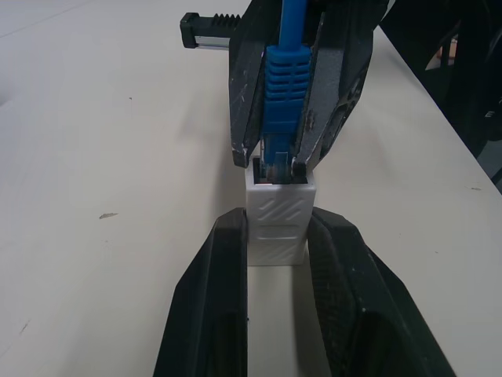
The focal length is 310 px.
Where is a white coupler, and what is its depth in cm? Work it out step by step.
Pixel: (276, 224)
Opposite edges: (247, 215), (311, 215)
Span in the image = 311 − 247 = 64 px
Real span ≈ 1.8 cm
Distance from the camera = focal length × real span ÷ span in the image = 310 × 1.8 ÷ 64 = 8.7 cm
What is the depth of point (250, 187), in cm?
8.6
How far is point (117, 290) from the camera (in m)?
0.101
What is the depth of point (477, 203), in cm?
13.3
